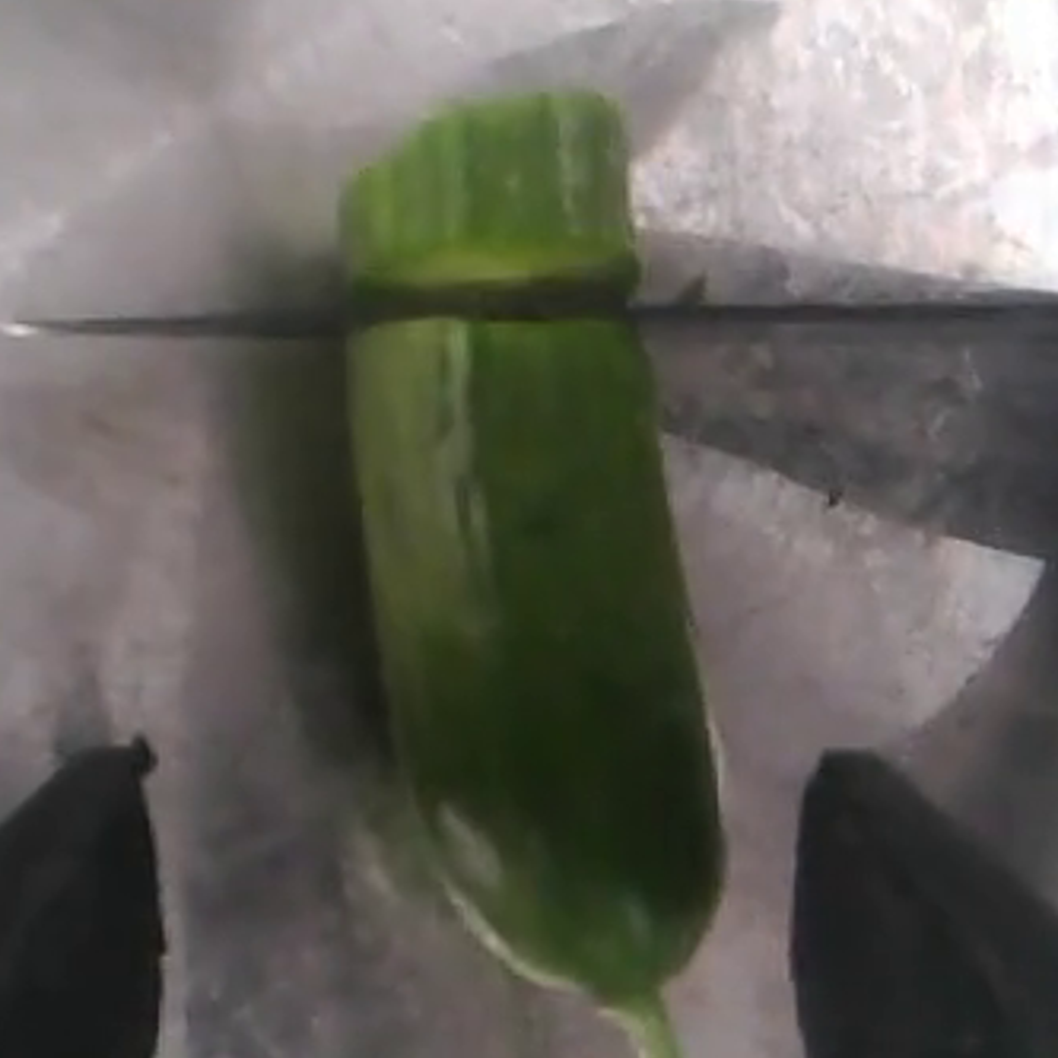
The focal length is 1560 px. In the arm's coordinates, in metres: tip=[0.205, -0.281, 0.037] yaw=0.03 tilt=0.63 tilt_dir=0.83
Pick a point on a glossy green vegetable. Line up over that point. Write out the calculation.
Glossy green vegetable: at (525, 614)
Spot straight below the gripper: (477, 864)
Offset right in the image ~ -0.003 m
Offset up in the image ~ 0.019 m
Image right, in the arm's axes = (cos(yaw), sin(yaw)) = (cos(0.03), sin(0.03)) = (1.000, 0.030)
Image up, in the arm's axes = (-sin(yaw), cos(yaw)) = (-0.030, 1.000)
Move = offset right * image right + offset up * image up = -0.003 * (1.000, 0.030) + 0.019 * (-0.030, 1.000) = (-0.004, 0.019) m
Goal = tip + move = (0.205, -0.281) + (-0.004, 0.019) = (0.201, -0.262) m
Length of the move = sqrt((-0.004)**2 + 0.019**2) = 0.019 m
Lined up to begin with (within 0.02 m)? 0.019 < 0.02, so yes
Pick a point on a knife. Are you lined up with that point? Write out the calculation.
Knife: at (811, 325)
Spot straight below the gripper: (477, 864)
Offset right in the image ~ 0.038 m
Offset up in the image ~ 0.045 m
Image right, in the arm's axes = (cos(yaw), sin(yaw)) = (cos(0.03), sin(0.03)) = (1.000, 0.030)
Image up, in the arm's axes = (-sin(yaw), cos(yaw)) = (-0.030, 1.000)
Move = offset right * image right + offset up * image up = 0.038 * (1.000, 0.030) + 0.045 * (-0.030, 1.000) = (0.037, 0.046) m
Goal = tip + move = (0.205, -0.281) + (0.037, 0.046) = (0.242, -0.235) m
Length of the move = sqrt(0.037**2 + 0.046**2) = 0.059 m
Lined up (within 0.02 m)? 0.059 >= 0.02, so no
